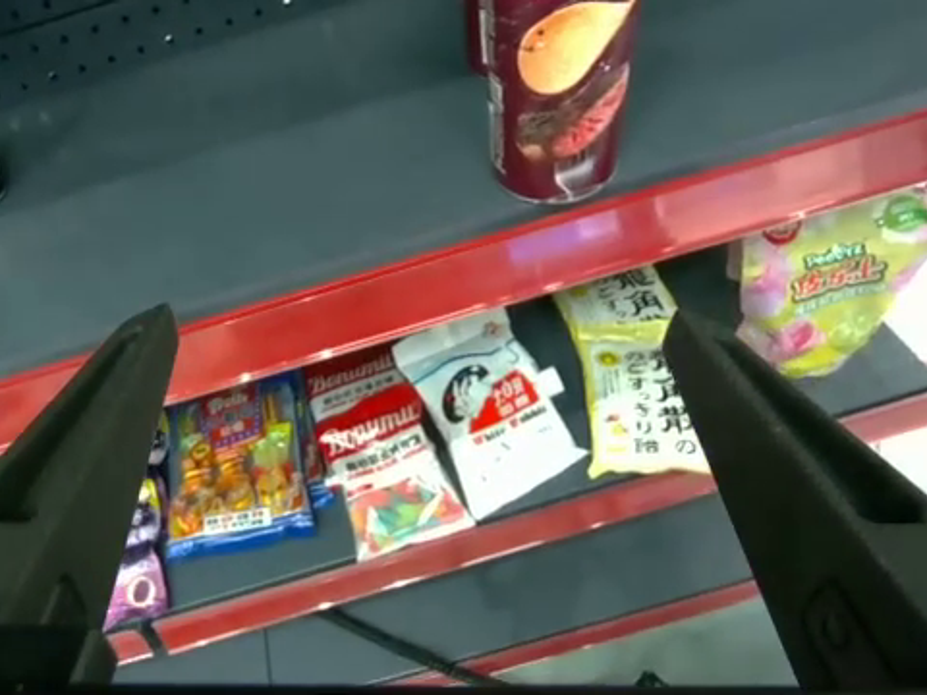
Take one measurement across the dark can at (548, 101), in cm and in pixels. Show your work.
True size ≈ 5.9 cm
Edge pixels: (491, 101), (624, 101)
Size in the image = 624 - 491 = 133 px
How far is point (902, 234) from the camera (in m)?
0.58
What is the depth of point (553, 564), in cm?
100.0
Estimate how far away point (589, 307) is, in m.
0.76
